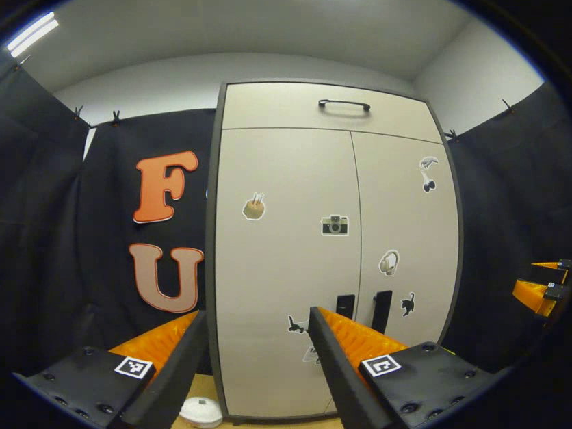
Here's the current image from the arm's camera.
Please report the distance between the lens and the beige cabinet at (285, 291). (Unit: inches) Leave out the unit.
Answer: 13.2
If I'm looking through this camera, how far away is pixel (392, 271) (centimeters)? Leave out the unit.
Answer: 35.2
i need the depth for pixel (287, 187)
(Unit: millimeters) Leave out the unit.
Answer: 366
